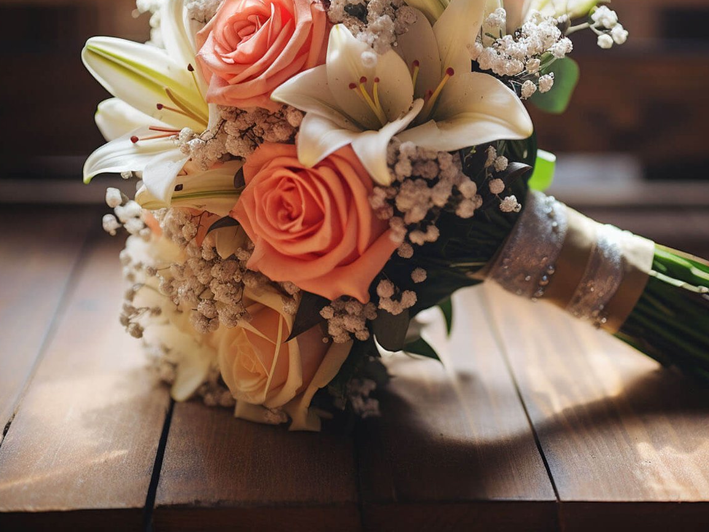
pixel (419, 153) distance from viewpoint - 58.3 cm
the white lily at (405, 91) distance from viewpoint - 59.5 cm
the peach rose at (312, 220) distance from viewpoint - 58.2 cm
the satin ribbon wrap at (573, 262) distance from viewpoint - 68.1 cm
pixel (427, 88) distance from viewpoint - 60.8 cm
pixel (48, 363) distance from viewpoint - 71.7 cm
